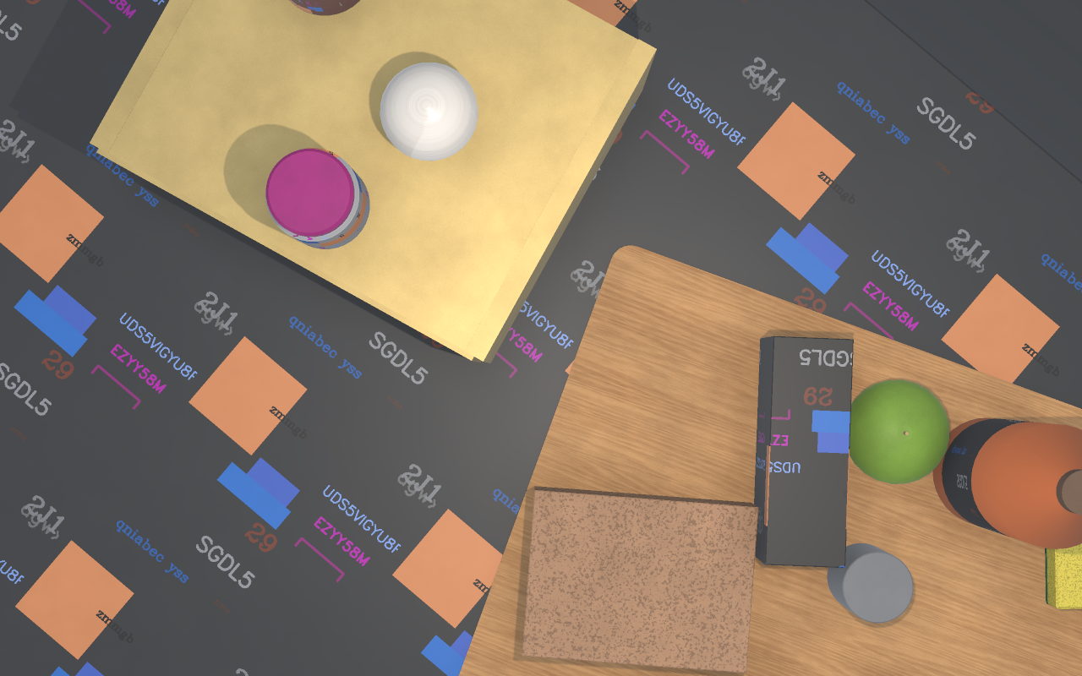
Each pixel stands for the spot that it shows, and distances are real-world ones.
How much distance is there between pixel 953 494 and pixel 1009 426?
10.5 cm

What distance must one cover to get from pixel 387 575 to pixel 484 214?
0.362m

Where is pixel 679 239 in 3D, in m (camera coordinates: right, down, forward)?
(0.113, -0.080, 1.733)

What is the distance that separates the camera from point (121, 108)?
1518mm

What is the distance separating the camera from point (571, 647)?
1661 mm

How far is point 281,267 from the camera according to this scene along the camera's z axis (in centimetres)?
173.3

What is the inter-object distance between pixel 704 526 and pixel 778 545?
0.218ft

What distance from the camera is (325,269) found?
1517mm

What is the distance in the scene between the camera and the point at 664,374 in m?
1.729

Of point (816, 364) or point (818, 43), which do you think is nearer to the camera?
point (816, 364)

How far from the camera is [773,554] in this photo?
1.626 m

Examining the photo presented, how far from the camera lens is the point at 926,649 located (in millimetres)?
1725

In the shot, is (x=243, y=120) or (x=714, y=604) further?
(x=714, y=604)

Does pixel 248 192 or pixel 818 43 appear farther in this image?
pixel 818 43

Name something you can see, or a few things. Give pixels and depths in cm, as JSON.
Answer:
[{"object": "ball", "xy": [428, 111], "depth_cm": 145.0}, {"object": "cylinder", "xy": [871, 584], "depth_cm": 163.7}]

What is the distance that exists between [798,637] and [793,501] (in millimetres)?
155

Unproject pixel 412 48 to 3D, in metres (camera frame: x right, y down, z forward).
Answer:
(-0.092, -0.207, 1.520)

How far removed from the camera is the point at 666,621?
1662 millimetres
